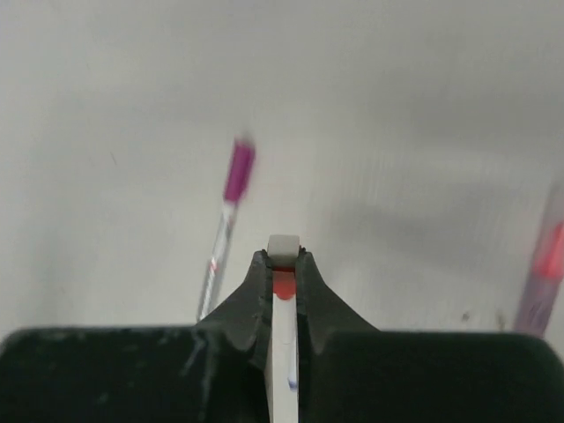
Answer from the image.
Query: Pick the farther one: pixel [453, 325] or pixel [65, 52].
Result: Pixel [65, 52]
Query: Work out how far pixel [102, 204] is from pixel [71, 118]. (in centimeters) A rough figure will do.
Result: 9 cm
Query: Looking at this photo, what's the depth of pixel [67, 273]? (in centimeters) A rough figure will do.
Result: 39 cm
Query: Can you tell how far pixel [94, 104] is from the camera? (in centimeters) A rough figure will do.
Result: 34 cm
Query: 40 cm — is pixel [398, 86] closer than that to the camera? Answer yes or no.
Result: Yes
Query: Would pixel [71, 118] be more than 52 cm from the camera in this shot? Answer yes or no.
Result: No
